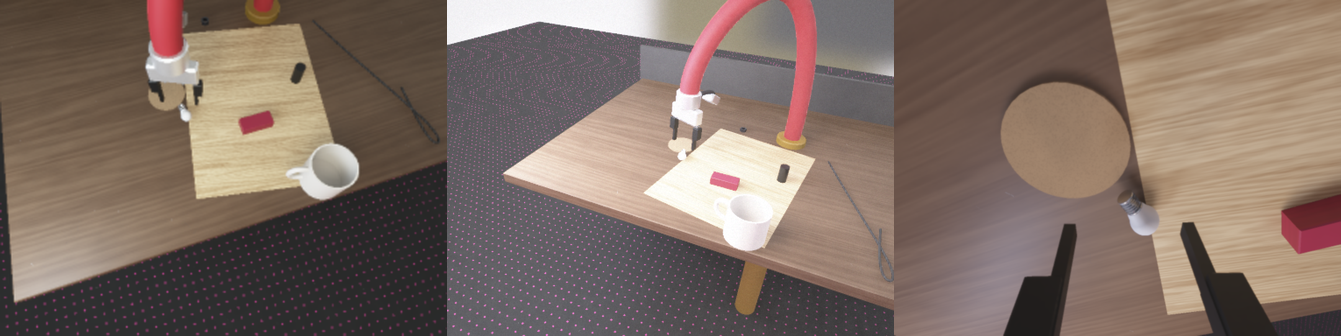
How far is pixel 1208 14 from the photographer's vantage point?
0.359 ft

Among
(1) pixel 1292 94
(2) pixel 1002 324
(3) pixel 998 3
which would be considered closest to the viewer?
(3) pixel 998 3

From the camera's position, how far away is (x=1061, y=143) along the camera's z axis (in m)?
0.14

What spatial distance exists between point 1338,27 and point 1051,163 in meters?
0.18

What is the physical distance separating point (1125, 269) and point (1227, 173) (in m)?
0.14

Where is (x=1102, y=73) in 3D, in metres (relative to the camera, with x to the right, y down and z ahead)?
(-0.009, -0.054, 0.124)

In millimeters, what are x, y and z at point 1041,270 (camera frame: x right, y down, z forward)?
(-79, 107, 225)

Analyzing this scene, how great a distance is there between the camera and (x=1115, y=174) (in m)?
0.16

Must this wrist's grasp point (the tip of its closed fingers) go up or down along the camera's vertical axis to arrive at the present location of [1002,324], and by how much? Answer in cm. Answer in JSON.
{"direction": "down", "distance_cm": 16.9}

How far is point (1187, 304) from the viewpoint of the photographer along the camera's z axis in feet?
0.87

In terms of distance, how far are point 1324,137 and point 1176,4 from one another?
0.439ft

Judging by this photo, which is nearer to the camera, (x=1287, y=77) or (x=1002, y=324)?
(x=1287, y=77)

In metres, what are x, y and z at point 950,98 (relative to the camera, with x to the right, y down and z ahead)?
(-0.101, -0.042, 0.130)

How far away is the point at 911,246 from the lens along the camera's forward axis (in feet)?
0.66

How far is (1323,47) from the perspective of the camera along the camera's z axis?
0.12m

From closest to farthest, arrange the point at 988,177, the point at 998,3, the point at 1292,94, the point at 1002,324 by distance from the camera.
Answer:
the point at 998,3 < the point at 1292,94 < the point at 988,177 < the point at 1002,324

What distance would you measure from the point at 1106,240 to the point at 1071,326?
0.598 feet

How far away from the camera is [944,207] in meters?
0.18

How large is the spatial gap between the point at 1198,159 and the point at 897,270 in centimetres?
31.1

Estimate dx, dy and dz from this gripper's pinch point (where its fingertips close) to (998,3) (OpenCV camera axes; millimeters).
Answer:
(-66, -119, -33)

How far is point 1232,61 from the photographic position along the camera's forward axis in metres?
0.12

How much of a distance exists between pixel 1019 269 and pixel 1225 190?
212 millimetres

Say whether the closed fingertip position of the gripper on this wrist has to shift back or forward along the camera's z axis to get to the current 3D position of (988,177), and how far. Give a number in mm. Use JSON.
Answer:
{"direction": "forward", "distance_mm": 21}

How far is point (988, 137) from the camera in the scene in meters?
0.14

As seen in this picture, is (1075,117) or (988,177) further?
(988,177)

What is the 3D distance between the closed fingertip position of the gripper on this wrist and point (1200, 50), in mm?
111
